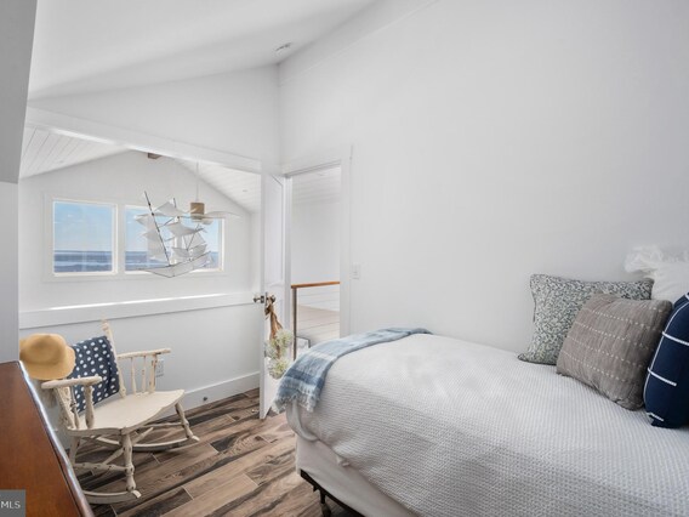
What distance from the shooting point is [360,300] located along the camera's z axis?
262 centimetres

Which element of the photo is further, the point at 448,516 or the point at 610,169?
the point at 610,169

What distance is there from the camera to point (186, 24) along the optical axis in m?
1.71

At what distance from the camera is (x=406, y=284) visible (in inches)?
93.0

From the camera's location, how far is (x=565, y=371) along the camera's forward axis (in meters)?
1.41

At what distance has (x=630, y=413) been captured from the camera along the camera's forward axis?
1.11 m

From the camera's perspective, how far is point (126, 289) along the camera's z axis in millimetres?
3804

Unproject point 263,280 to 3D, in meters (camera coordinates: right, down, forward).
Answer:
(-0.69, 0.19, 2.93)

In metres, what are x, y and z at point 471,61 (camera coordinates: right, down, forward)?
(0.73, -1.14, 2.06)

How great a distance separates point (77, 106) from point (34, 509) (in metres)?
2.42

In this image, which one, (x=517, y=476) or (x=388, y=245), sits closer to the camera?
(x=517, y=476)

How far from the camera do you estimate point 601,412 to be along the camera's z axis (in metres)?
1.12

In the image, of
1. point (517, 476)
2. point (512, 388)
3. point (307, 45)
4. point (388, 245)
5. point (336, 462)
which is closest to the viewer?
point (517, 476)

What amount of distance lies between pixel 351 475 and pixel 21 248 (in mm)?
3444

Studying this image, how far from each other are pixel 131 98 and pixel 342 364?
2.26 metres

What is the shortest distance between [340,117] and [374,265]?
1193 mm

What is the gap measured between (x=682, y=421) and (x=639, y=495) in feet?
1.14

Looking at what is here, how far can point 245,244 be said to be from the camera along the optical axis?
14.7 feet

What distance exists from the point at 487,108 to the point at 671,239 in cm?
106

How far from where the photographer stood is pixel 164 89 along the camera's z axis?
97.9 inches

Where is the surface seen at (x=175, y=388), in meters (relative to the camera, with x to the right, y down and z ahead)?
(-1.41, 1.08, 2.84)

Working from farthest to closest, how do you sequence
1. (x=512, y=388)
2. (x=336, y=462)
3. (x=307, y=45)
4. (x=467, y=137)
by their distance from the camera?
(x=307, y=45) → (x=467, y=137) → (x=336, y=462) → (x=512, y=388)
